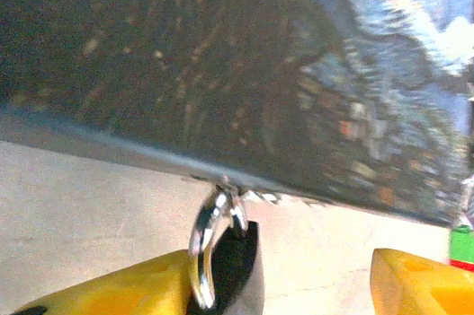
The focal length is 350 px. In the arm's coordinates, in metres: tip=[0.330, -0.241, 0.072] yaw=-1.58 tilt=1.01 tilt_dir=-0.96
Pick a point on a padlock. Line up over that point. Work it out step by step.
Padlock: pixel (225, 310)
Spot straight below the gripper: (175, 243)
Offset right in the picture ≈ -0.022 m, ignoring height (the point only appears right of the landing spot because of the viewpoint)
Offset up in the picture ≈ -0.003 m
Picture right, in the arm's axes = (cos(yaw), sin(yaw)) = (cos(-1.58), sin(-1.58)) = (-0.009, -1.000)
Picture up, in the arm's axes = (-sin(yaw), cos(yaw)) = (1.000, -0.009)
Move = offset right * picture right + offset up * picture up = -0.022 * (-0.009, -1.000) + (-0.003) * (1.000, -0.009) = (-0.003, 0.022) m
Target = tip + move = (0.330, -0.241) + (-0.003, 0.022) = (0.327, -0.219) m
Length of the move = sqrt((-0.003)^2 + 0.022^2) = 0.022 m
Already lined up (within 0.02 m)? 0.022 >= 0.02, so no
